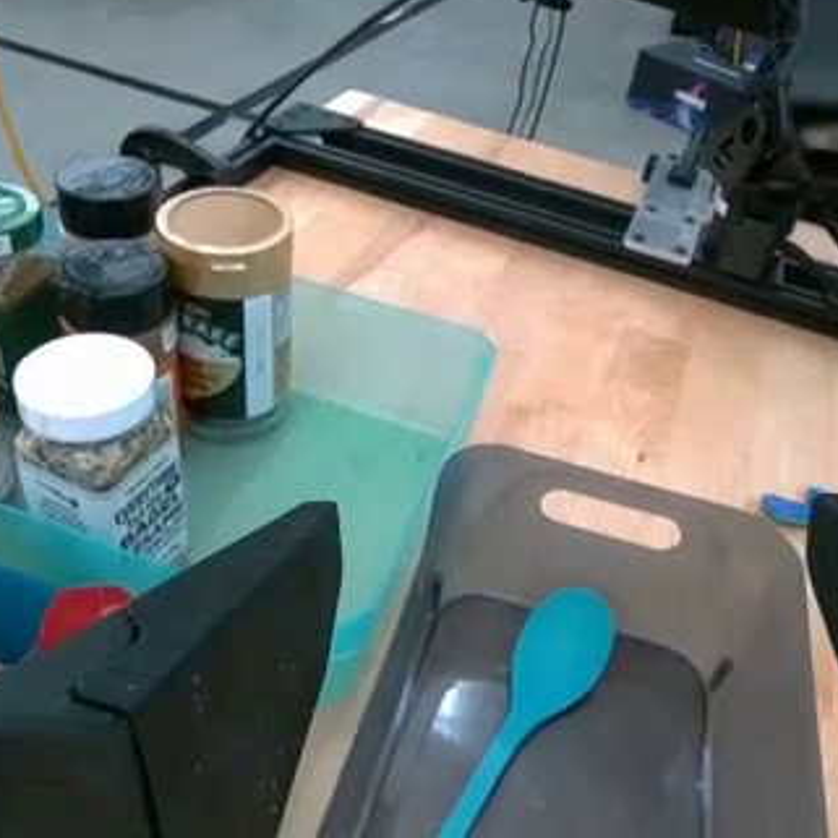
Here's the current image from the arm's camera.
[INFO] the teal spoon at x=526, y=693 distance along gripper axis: 18 cm
